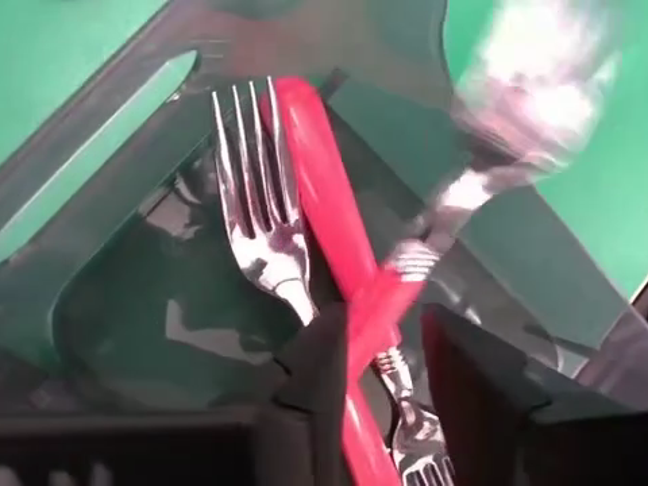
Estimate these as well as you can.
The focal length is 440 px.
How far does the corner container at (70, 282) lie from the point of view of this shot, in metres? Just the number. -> 0.146
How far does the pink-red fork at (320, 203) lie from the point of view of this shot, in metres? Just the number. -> 0.143
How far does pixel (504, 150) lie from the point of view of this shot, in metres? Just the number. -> 0.176
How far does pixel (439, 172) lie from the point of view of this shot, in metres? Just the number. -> 0.169
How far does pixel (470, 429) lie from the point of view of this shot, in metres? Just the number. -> 0.075
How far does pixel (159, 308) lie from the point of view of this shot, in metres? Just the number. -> 0.154
